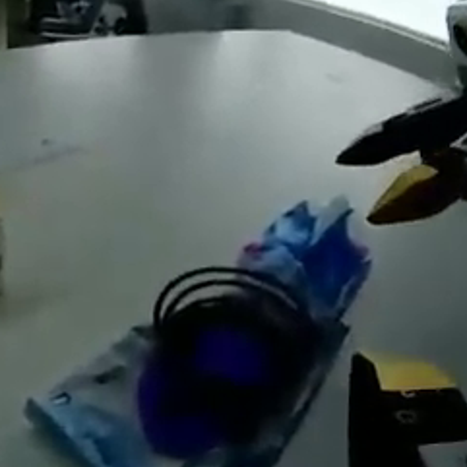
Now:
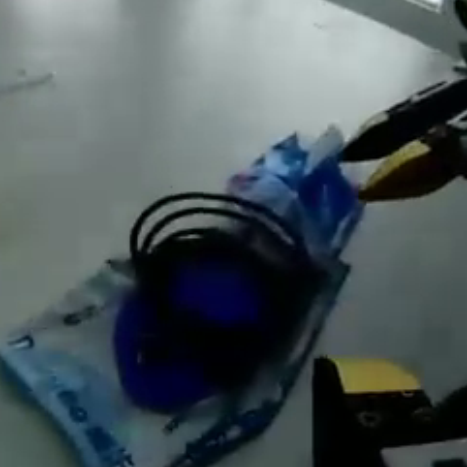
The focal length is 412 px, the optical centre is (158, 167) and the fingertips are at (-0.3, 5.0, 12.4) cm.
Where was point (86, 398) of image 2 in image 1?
[113, 444]
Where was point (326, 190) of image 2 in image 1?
[331, 257]
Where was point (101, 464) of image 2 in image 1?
out of view
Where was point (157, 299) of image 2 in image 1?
[178, 359]
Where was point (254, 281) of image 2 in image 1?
[263, 342]
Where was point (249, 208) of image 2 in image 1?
[258, 279]
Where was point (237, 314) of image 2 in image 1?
[246, 373]
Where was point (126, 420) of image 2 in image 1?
[147, 462]
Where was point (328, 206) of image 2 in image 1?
[332, 272]
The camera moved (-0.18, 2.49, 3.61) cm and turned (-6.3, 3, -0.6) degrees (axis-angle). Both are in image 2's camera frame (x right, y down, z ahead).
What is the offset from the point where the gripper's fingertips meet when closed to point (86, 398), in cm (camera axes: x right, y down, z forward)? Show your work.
Same point in image 1: (113, 444)
Lens distortion: too large to triangulate
Depth ≈ 18.9 cm
Right of the camera ≈ -3.8 cm
Down from the camera ≈ 12.1 cm
Offset = (right, down, depth) - fingertips = (-3.8, 12.1, 18.9) - (-0.3, 5.0, 12.4) = (-3.5, 7.1, 6.5) cm
Between the fingers? no
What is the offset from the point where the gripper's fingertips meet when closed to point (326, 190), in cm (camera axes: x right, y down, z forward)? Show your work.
Same point in image 1: (331, 257)
Lens distortion: too large to triangulate
Depth ≈ 34.0 cm
Right of the camera ≈ 14.8 cm
Down from the camera ≈ 2.1 cm
Offset = (right, down, depth) - fingertips = (14.8, 2.1, 34.0) - (-0.3, 5.0, 12.4) = (15.1, -2.9, 21.6) cm
Between the fingers? no
